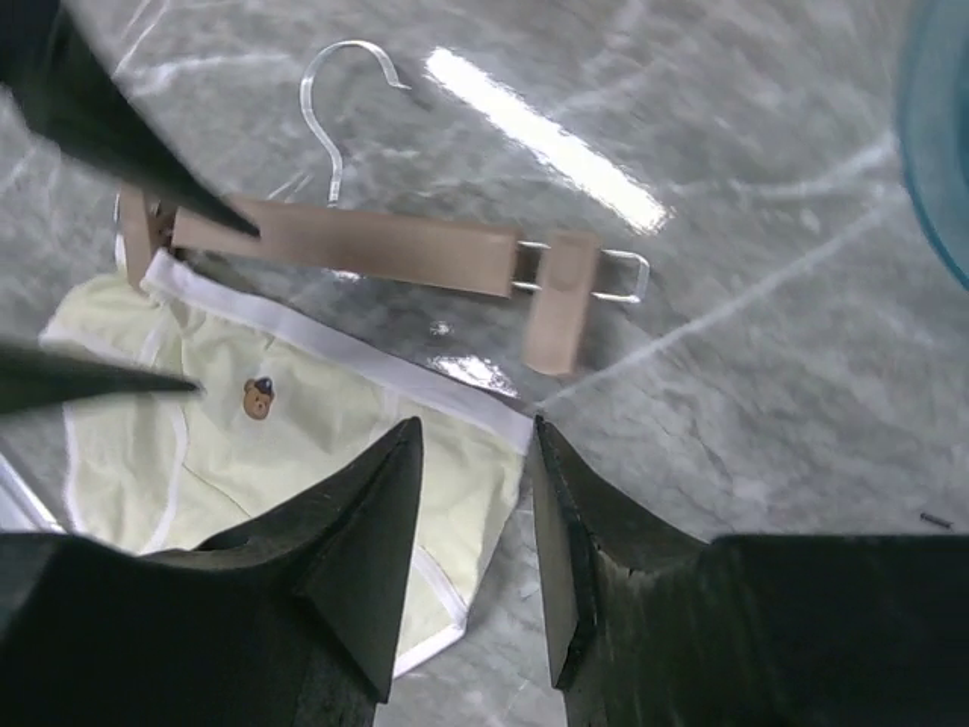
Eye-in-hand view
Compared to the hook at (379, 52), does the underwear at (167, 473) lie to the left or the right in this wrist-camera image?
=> left
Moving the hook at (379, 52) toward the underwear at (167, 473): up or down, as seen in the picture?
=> down
